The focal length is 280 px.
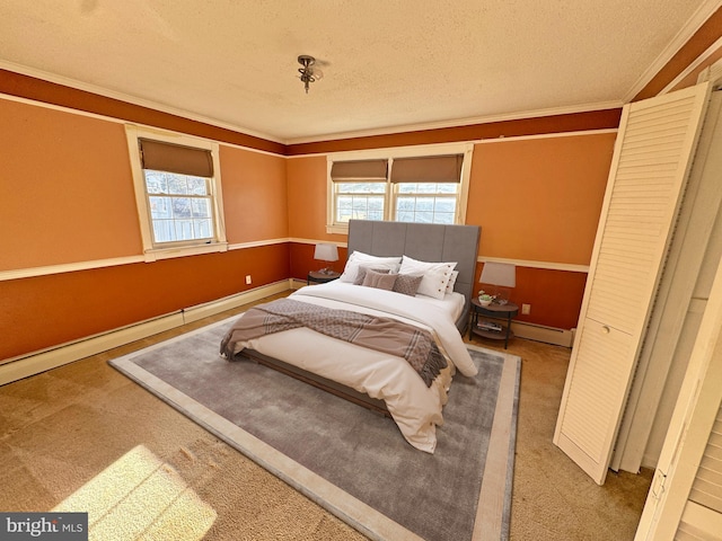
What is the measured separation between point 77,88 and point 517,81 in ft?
12.4

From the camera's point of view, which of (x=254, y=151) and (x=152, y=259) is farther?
(x=254, y=151)

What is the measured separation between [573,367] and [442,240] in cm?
200

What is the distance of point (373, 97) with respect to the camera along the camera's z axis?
2723 millimetres

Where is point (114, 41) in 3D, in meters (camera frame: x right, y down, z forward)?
(-1.61, -1.50, 1.85)

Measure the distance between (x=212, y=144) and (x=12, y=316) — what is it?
2568 millimetres

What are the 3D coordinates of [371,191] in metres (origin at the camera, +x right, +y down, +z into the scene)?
(0.16, -1.18, 4.20)

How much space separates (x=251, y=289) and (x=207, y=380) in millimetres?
2225

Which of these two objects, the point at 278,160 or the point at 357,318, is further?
the point at 278,160

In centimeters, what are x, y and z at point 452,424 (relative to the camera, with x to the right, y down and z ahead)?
(67, 112, 206)

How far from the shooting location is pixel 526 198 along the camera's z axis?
3.20 meters

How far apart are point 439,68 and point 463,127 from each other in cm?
145

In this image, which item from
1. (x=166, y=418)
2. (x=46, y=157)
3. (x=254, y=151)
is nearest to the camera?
(x=166, y=418)

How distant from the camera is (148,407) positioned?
2139 millimetres

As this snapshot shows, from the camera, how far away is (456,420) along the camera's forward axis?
2098 mm

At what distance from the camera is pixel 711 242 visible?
1350 mm

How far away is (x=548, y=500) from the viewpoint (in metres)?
1.53

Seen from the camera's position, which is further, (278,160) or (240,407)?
(278,160)

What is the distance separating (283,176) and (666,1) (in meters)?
4.43

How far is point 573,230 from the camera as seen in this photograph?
9.98 feet

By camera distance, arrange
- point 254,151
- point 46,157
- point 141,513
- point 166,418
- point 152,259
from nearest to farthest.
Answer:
point 141,513 < point 166,418 < point 46,157 < point 152,259 < point 254,151

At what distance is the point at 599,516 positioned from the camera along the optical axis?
1.46m

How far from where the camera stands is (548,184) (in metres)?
3.07
